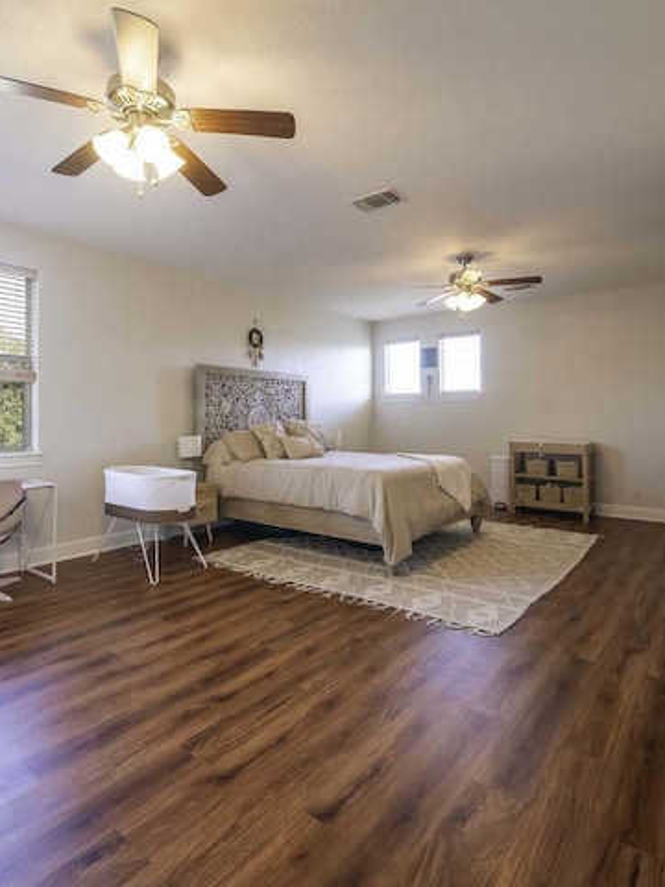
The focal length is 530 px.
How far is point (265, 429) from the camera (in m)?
5.523
